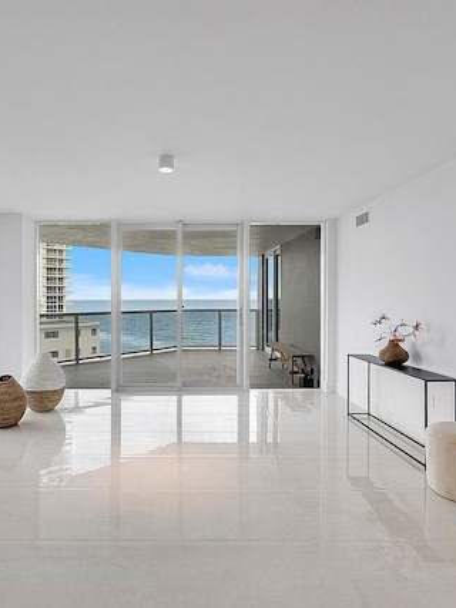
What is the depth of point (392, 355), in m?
4.328
